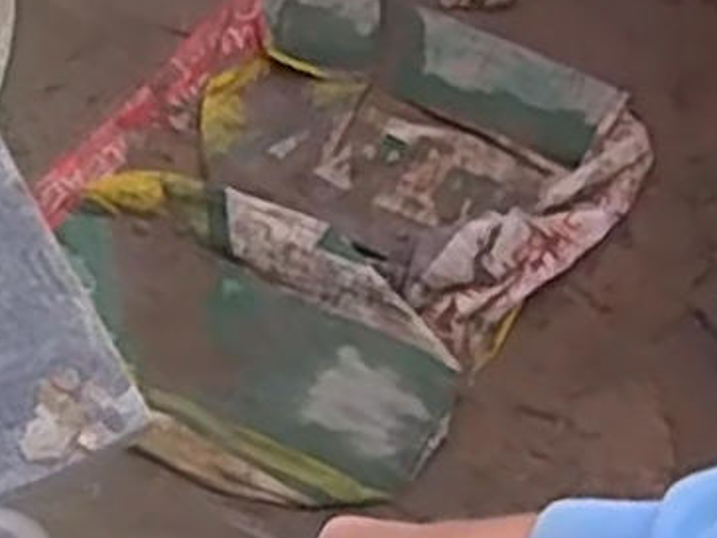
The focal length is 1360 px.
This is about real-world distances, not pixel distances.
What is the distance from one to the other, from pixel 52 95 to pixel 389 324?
0.321m

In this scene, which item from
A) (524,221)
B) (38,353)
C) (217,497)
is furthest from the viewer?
(524,221)

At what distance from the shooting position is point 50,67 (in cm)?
102.3

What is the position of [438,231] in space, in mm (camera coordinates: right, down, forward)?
(55, -26, 934)

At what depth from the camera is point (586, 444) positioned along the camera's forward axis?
2.822ft

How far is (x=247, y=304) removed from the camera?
2.970 ft

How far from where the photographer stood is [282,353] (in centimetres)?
88.1

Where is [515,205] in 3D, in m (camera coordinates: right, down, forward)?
(0.108, -0.044, 0.944)

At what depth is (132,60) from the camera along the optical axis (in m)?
1.024

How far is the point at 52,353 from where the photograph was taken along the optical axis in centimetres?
63.5

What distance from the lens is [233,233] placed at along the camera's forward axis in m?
0.932

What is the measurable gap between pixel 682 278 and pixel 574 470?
6.08 inches

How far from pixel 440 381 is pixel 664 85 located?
0.296 metres

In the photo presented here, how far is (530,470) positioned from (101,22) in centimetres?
47.8

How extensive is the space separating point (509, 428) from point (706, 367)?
135mm

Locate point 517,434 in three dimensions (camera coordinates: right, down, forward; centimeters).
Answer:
(10.0, 10.5, 86.3)

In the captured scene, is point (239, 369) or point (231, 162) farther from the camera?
point (231, 162)

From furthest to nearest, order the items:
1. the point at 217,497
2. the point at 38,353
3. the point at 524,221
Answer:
the point at 524,221 > the point at 217,497 > the point at 38,353

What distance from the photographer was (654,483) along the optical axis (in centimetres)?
84.9

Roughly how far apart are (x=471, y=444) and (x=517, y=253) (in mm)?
141

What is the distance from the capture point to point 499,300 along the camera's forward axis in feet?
2.994

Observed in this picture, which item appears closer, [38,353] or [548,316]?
[38,353]
